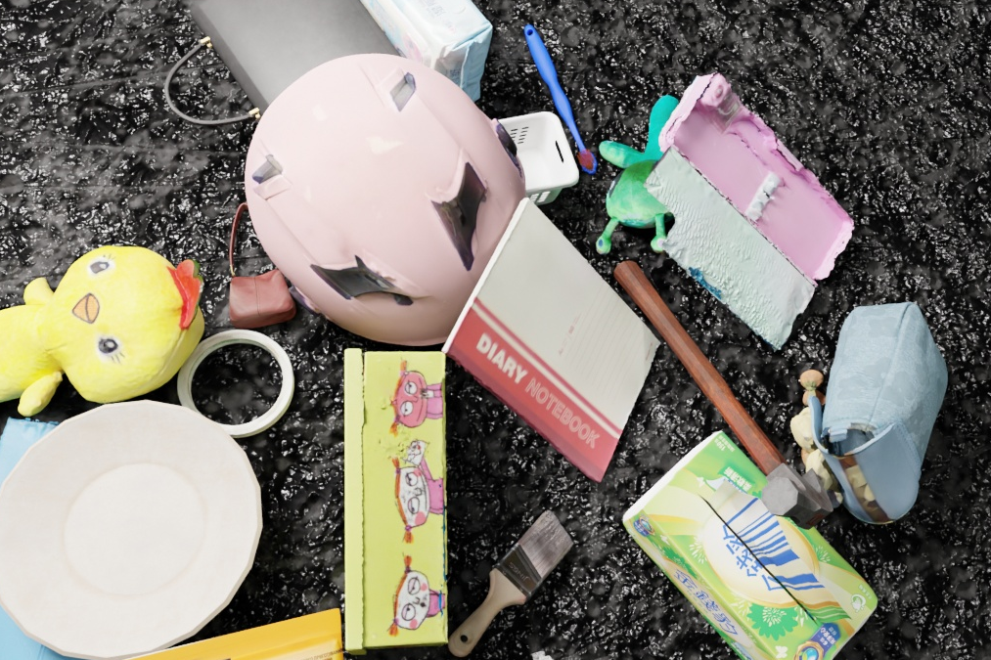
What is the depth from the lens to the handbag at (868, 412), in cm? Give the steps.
Edge pixels: (913, 303), (854, 516)
Actual size across the view ≈ 19.9 cm
Size in the image = sqrt((913 - 854)^2 + (516 - 303)^2) = 221 px
Focal length ≈ 900 px
Depth = focal length * actual size / size in the image = 900 * 19.9 / 221 = 81.0 cm
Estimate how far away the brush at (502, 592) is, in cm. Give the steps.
Edge pixels: (563, 526), (449, 650)
Actual size across the view ≈ 13.5 cm
Size in the image = sqrt((563 - 449)^2 + (650 - 526)^2) = 168 px
Depth = focal length * actual size / size in the image = 900 * 13.5 / 168 = 72.3 cm
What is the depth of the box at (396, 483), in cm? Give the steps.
Edge pixels: (396, 351), (394, 647)
Actual size across the view ≈ 23.0 cm
Size in the image = sqrt((396 - 394)^2 + (647 - 351)^2) = 296 px
Depth = focal length * actual size / size in the image = 900 * 23.0 / 296 = 69.9 cm
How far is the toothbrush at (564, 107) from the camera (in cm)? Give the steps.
Edge pixels: (527, 24), (593, 173)
Actual size across the view ≈ 16.6 cm
Size in the image = sqrt((593 - 527)^2 + (173 - 24)^2) = 163 px
Depth = focal length * actual size / size in the image = 900 * 16.6 / 163 = 91.7 cm
